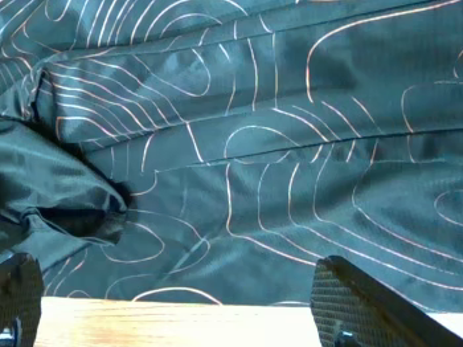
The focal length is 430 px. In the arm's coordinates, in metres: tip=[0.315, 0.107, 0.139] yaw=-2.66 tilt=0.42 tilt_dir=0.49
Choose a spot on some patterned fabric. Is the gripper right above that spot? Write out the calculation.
Patterned fabric: pixel (307, 61)
Going straight down, the gripper lands at: (292, 84)
Gap right in the picture ≈ 0.006 m
Gap up in the picture ≈ 0.013 m
Picture right, in the arm's axes = (cos(yaw), sin(yaw)) = (cos(-2.66), sin(-2.66)) = (-0.886, -0.463)
Picture up, in the arm's axes = (-sin(yaw), cos(yaw)) = (0.463, -0.886)
Move = gap right * picture right + gap up * picture up = 0.006 * (-0.886, -0.463) + 0.013 * (0.463, -0.886) = (0.001, -0.014) m
Goal = tip + move = (0.315, 0.107) + (0.001, -0.014) = (0.316, 0.093) m
Distance to move = sqrt(0.001^2 + (-0.014)^2) = 0.014 m
Lined up (within 0.02 m)? 0.014 < 0.02, so yes
